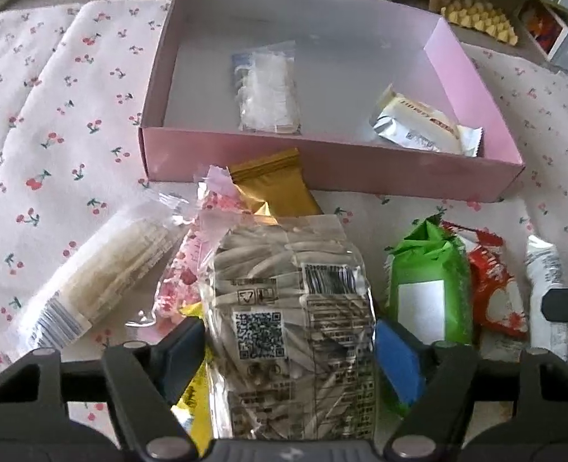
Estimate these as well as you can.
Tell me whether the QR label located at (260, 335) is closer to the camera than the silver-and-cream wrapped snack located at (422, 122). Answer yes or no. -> yes
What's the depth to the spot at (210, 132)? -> About 211 mm from the camera.
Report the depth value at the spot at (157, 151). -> 220 mm.
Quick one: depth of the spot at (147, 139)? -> It's roughly 211 mm from the lens.
